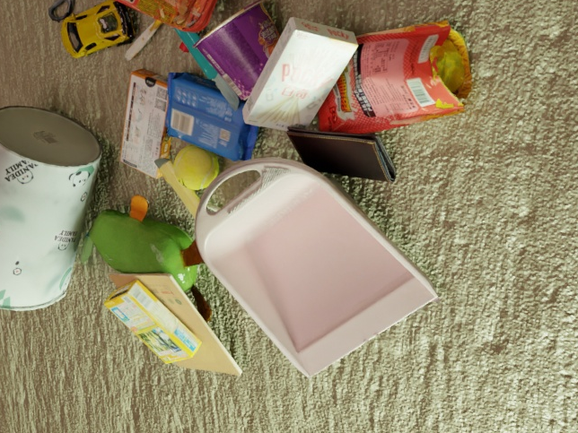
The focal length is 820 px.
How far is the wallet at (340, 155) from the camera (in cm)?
103.8
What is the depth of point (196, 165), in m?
1.145
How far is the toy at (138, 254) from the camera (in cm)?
125.1
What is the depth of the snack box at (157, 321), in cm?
123.8
